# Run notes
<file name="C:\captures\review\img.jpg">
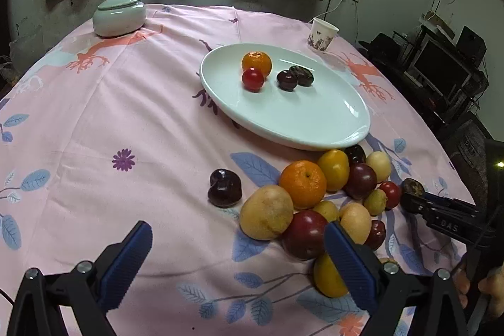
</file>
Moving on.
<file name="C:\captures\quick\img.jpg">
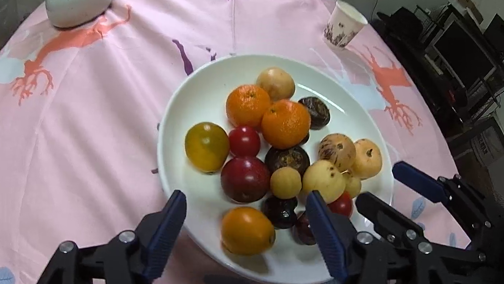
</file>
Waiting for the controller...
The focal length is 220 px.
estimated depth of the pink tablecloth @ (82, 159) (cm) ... 18
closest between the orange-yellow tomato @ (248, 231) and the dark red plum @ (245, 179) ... orange-yellow tomato
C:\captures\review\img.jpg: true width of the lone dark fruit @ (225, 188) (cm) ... 3
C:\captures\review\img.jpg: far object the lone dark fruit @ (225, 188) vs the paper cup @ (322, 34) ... paper cup
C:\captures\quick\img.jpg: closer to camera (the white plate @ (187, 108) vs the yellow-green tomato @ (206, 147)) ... yellow-green tomato
